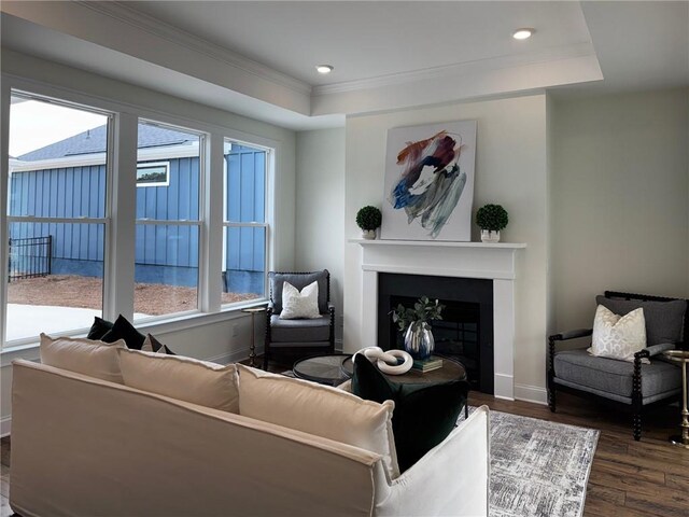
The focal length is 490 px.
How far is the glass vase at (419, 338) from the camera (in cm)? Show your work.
Opposite edges: (419, 321), (419, 360)
Real size: about 26.5 cm
Size in the image = 360 - 321 = 39 px
Distance = focal length * real size / size in the image = 490 * 26.5 / 39 = 332.9 cm
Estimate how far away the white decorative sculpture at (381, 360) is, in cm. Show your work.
Opposite edges: (355, 353), (413, 362)
Real size: about 38.1 cm
Size in the image = sqrt((413 - 355)^2 + (362 - 353)^2) = 59 px
Distance = focal length * real size / size in the image = 490 * 38.1 / 59 = 316.4 cm
